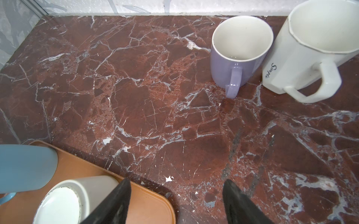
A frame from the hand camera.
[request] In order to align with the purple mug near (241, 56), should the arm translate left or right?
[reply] right
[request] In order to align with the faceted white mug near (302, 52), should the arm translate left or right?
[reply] right
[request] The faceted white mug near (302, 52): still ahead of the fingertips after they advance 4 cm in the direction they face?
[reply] yes
